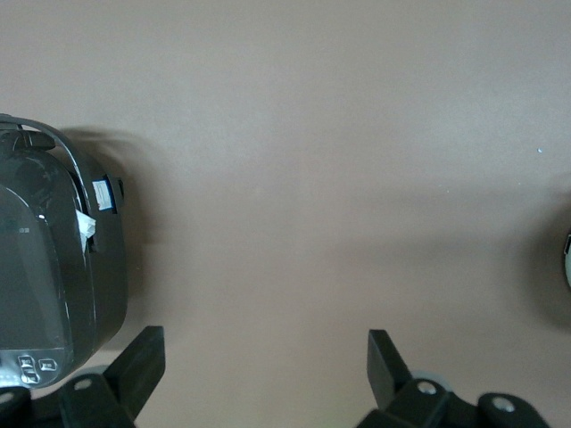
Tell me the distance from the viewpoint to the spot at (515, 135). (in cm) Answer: 56.8 centimetres
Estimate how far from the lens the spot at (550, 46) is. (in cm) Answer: 54.6 centimetres
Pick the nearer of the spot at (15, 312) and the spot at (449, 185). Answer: The spot at (15, 312)
